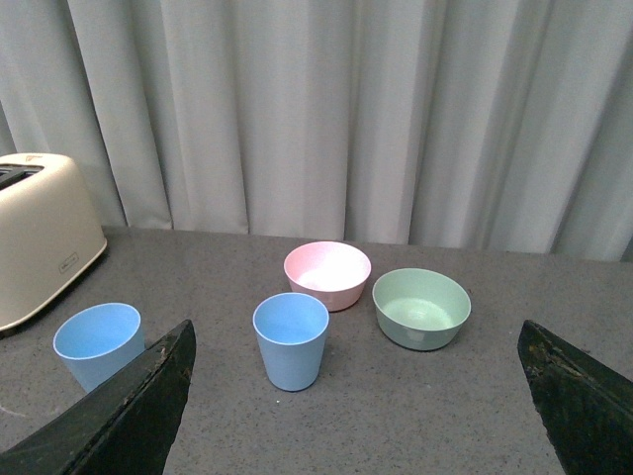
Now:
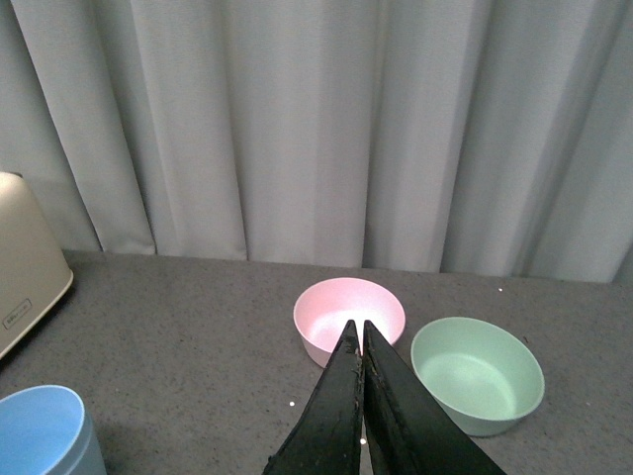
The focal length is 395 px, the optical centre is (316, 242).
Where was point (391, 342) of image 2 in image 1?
[357, 285]
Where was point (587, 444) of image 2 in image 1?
[502, 356]
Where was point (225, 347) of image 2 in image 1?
[229, 293]
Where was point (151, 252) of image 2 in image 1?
[169, 227]
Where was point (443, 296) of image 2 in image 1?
[408, 261]
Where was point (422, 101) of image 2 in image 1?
[388, 102]
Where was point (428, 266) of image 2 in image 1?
[398, 239]
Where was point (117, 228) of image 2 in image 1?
[141, 205]
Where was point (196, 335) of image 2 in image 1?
[207, 285]
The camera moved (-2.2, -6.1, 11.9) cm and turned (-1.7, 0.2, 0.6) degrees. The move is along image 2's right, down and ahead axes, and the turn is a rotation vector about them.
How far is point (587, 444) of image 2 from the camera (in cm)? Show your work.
Match in image 1: (502, 356)
Lens distortion: small
Without the rotation = (502, 356) rotated by (1.7, -0.2, -0.6) degrees = (500, 341)
Shift in y = 341 - 444 = -103 px
Pixels from centre = 341 - 242 = 99 px
Depth = (focal length · move down - pixels from centre · move ahead) / shift = (395 · (-6.1) - 99 · 11.9) / (-103) = (-2409.5 - 1178.1) / (-103) = -3587.6 / (-103) = 34.8 cm
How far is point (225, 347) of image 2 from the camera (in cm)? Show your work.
Match in image 1: (229, 293)
Lens distortion: small
Without the rotation = (229, 293) rotated by (1.7, -0.2, -0.6) degrees = (228, 282)
Shift in y = 282 - 347 = -65 px
Pixels from centre = 282 - 242 = 40 px
Depth = (focal length · move down - pixels from centre · move ahead) / shift = (395 · (-6.1) - 40 · 11.9) / (-65) = (-2409.5 - 476) / (-65) = -2885.5 / (-65) = 44.4 cm
